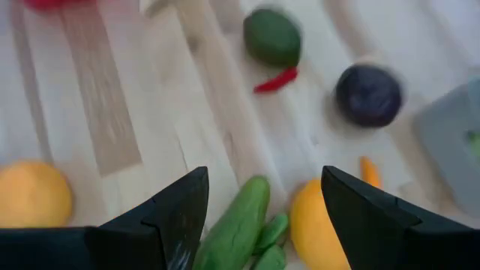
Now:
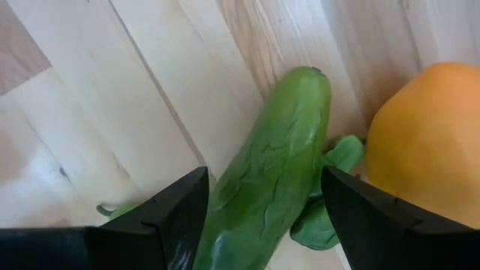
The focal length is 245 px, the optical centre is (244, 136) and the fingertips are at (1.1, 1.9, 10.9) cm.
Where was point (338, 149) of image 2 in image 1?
[276, 218]
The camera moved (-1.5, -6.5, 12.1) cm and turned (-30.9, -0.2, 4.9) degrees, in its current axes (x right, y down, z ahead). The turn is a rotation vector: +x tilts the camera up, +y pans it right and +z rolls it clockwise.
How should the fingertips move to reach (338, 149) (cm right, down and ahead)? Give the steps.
Match in image 1: (276, 218)
Lens distortion: small
Without the rotation = (276, 218) rotated by (30.9, 0.2, -4.9) degrees = (277, 79)
Disparity in y = 79 − 149 = -70 px
Pixels from centre = 79 − 136 = -57 px
Depth = (focal length × move down − pixels from centre × move ahead) ÷ disparity = (245 × (-6.5) − (-57) × 12.1) ÷ (-70) = (-1592.5 − (-689.7)) ÷ (-70) = -902.8 ÷ (-70) = 12.9 cm
Right of the camera = (x − centre x) × depth ÷ focal length = (338 − 244) × 12.9 ÷ 245 = 4.9 cm
Down from the camera = (y − centre y) × depth ÷ focal length = (149 − 136) × 12.9 ÷ 245 = 0.7 cm
From the fingertips = (right, down, depth) − fingertips = (4.9, 0.7, 12.9) − (1.1, 1.9, 10.9) = (3.8, -1.2, 2.0) cm
Between the fingers? no
